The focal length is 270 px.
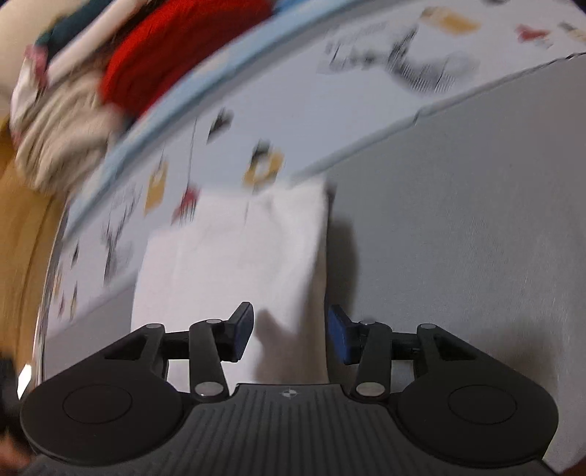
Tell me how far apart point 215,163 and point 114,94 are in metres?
0.590

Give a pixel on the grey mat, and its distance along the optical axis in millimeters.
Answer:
[458,220], 192 millimeters

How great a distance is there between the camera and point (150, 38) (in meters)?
0.509

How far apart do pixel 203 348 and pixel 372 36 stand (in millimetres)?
495

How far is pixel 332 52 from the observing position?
0.374 m

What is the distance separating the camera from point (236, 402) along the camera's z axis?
5.3cm

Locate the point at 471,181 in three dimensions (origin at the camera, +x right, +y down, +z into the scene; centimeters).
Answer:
(15.7, -5.6, 19.6)

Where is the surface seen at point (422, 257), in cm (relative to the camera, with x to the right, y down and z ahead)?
(10.3, 0.9, 19.8)

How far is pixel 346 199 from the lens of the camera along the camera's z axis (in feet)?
0.837

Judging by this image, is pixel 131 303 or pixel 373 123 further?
pixel 131 303

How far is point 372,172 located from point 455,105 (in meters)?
0.129

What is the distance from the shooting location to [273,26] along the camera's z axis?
0.519 meters

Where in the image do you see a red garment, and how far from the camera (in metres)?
(183, 48), 0.581 metres

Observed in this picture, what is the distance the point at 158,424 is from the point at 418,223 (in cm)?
22.1

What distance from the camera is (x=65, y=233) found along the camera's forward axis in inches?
31.25

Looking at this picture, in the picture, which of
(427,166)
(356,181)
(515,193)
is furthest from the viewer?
(356,181)

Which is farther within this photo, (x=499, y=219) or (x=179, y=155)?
(x=179, y=155)

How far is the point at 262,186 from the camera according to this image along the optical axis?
0.323 meters

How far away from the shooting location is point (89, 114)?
2.212 ft
